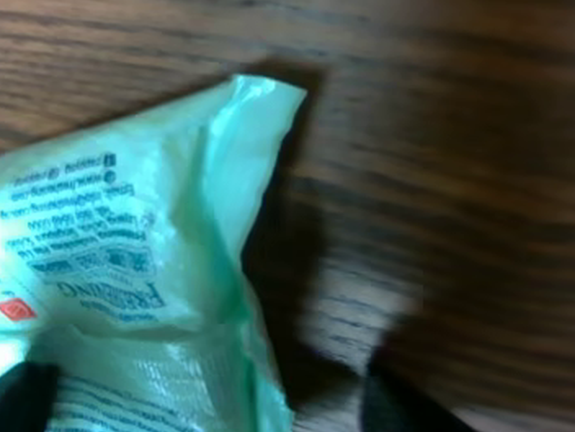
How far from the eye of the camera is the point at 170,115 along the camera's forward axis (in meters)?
0.08

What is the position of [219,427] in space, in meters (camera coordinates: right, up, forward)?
(-0.011, -0.035, 0.088)

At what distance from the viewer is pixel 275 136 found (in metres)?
0.08

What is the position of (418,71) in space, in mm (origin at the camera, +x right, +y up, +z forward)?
(17, 20, 74)

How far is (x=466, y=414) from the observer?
99mm

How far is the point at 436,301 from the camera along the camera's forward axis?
9.0 cm

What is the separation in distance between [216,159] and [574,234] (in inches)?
2.03

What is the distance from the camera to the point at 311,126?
0.08m

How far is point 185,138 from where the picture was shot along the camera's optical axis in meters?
0.07

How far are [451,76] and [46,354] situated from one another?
3.13 inches

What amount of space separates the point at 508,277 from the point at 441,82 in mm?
32

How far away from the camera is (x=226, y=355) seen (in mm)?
86

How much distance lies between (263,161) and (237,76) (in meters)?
0.01

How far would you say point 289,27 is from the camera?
0.07 m

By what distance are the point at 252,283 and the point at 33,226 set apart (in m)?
0.04

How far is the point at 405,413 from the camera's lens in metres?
0.08

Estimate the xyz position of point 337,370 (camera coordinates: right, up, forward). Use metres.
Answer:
(0.009, -0.028, 0.100)

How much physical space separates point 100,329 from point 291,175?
41 millimetres
